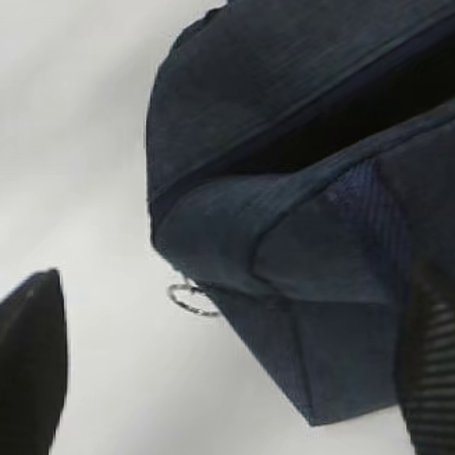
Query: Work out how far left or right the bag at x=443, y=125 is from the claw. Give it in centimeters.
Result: 6.3 right
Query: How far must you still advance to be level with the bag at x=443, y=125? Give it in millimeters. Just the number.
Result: 84
